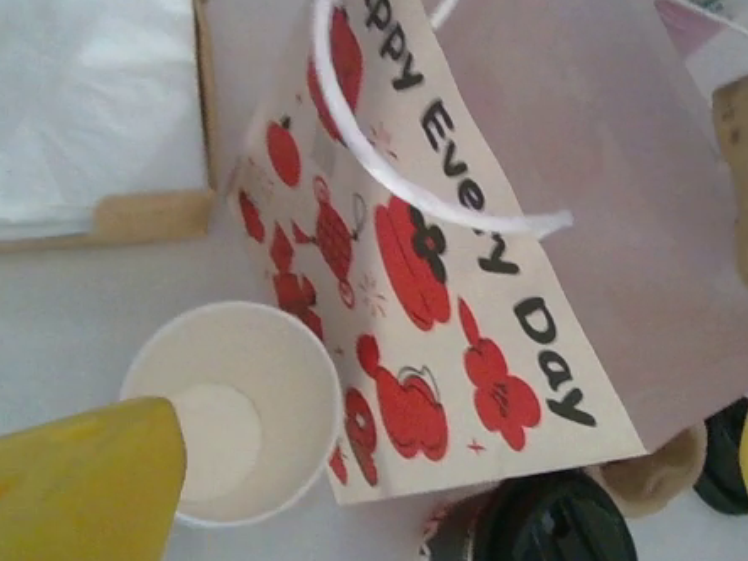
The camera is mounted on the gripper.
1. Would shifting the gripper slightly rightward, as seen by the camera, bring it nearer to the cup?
No
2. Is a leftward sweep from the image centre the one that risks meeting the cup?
Yes
